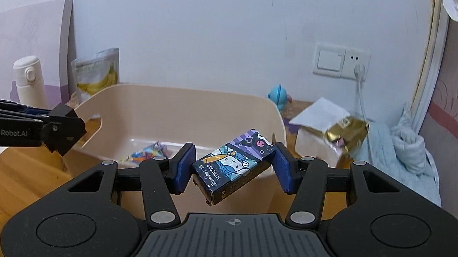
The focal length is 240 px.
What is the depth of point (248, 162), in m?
0.125
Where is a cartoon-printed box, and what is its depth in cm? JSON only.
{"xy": [237, 162], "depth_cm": 12.5}
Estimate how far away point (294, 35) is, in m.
0.616
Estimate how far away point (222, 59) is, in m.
0.660
